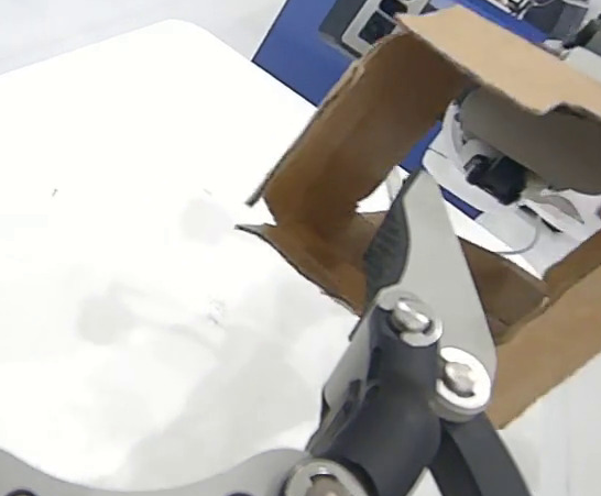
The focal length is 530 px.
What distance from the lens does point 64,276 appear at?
14.67 inches

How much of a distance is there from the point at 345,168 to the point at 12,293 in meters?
0.28

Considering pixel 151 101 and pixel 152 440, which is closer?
pixel 152 440

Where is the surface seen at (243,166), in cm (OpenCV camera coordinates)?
(-5.8, -8.7, 58.5)

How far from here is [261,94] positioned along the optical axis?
0.71 metres

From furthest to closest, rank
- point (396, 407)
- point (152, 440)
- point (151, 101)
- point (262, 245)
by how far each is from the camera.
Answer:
point (151, 101) > point (262, 245) > point (152, 440) > point (396, 407)

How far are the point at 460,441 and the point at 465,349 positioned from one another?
14mm

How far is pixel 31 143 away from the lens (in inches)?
17.00

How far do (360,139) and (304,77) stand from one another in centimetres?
69.6

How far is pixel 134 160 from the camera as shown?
0.49 m

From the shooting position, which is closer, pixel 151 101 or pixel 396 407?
pixel 396 407

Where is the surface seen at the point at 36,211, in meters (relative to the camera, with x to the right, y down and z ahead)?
(-0.206, -0.024, 0.392)

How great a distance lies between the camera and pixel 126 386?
1.161ft

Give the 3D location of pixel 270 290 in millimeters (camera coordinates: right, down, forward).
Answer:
(-26, 37, 489)

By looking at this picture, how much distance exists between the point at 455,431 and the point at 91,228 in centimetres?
37.2

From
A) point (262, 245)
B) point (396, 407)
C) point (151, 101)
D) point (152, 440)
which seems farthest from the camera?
point (151, 101)

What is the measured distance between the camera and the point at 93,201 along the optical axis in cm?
43.4

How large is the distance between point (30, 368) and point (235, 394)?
0.485 ft

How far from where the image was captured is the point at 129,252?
423 millimetres

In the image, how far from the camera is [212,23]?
7.893ft

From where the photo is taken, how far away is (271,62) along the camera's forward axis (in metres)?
0.83

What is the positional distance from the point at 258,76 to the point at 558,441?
5.235 ft
